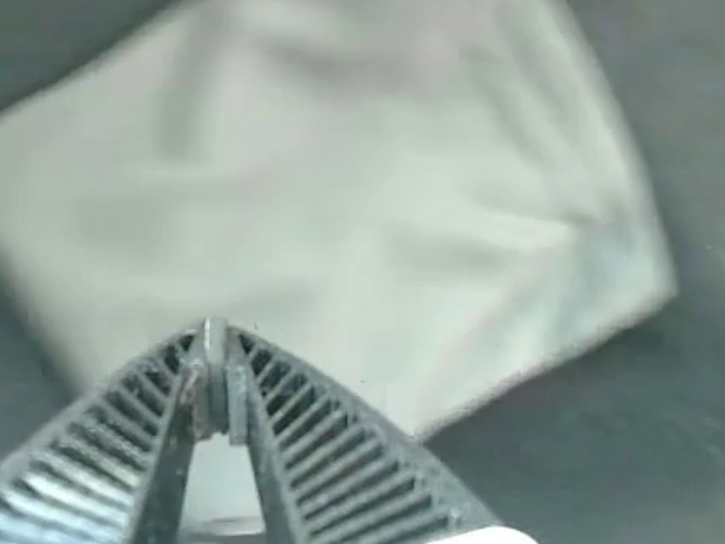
1. Quick one: depth of the grey shirt near (308, 183)?
Approx. 10.6 inches
2. What's the range from the camera to pixel (655, 426)?
Approx. 10.2 inches
3. Checking: how far is pixel (504, 120) from my camera right now?
Approx. 10.8 inches
4. Let me know the depth of pixel (142, 183).
Approx. 10.4 inches
5. distance from camera to pixel (17, 27)?
Approx. 10.1 inches
6. camera to pixel (705, 230) distance pls
Approx. 10.5 inches
7. distance camera pixel (113, 223)
Approx. 10.3 inches
8. So how far is pixel (17, 27) from pixel (142, 183)?
Approx. 2.8 inches
